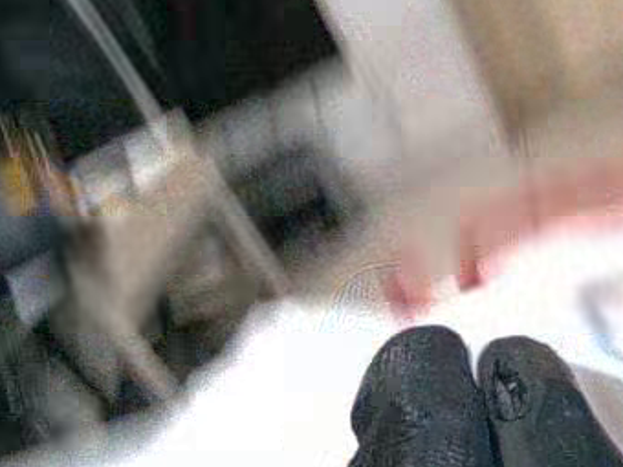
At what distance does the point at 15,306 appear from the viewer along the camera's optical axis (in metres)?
0.982

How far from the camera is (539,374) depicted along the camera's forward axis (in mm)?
78

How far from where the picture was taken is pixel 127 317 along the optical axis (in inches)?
43.09

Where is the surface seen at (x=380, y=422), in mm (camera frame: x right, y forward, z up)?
(7, 71, -19)

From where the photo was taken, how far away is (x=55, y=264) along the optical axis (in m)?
1.058

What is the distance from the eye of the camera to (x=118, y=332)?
107.1 cm

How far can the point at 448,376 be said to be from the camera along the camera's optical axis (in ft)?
0.258

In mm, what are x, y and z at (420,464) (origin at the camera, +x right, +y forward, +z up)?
(9, 63, -20)

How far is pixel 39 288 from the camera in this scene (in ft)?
3.420

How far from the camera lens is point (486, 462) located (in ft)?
0.215

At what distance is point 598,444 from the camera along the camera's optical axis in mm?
65

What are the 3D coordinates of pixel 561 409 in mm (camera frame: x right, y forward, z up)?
(25, 70, -18)
